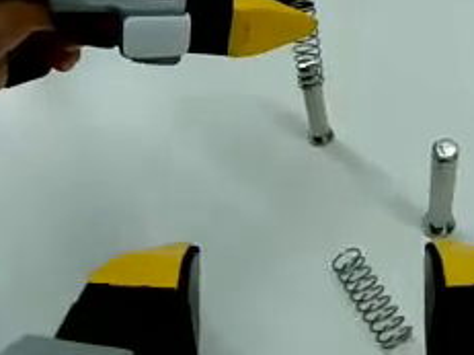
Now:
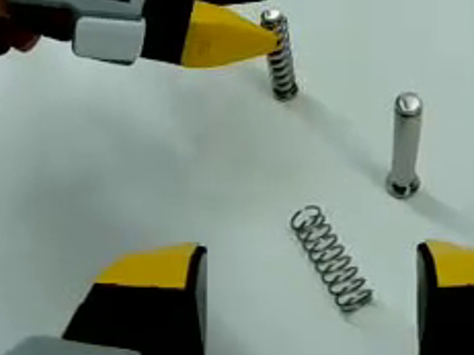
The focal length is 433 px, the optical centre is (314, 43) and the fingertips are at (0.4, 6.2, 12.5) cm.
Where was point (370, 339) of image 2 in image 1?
out of view
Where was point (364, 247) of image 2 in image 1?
[402, 286]
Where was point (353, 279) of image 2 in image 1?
[393, 317]
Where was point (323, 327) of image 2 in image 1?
out of view
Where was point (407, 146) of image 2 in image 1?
[443, 189]
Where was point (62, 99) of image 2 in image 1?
[95, 137]
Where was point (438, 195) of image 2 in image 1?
[472, 234]
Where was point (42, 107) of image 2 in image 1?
[75, 145]
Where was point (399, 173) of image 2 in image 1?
[435, 214]
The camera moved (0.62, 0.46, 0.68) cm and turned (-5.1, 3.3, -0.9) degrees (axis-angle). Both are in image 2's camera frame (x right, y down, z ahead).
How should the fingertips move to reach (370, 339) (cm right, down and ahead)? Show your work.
Match in image 1: out of view, so can't triangulate
Estimated depth ≈ 14.3 cm
Right of the camera ≈ 2.3 cm
Down from the camera ≈ 11.9 cm
Offset = (right, down, depth) − fingertips = (2.3, 11.9, 14.3) − (0.4, 6.2, 12.5) = (1.9, 5.7, 1.8) cm
Would closing now pinch that exact spot? no
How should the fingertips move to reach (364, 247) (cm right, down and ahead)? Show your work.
Match in image 1: (402, 286)
Lens distortion: too large to triangulate
Estimated depth ≈ 18.0 cm
Right of the camera ≈ 2.3 cm
Down from the camera ≈ 9.3 cm
Offset = (right, down, depth) − fingertips = (2.3, 9.3, 18.0) − (0.4, 6.2, 12.5) = (1.9, 3.1, 5.5) cm
Would closing now pinch that exact spot? no
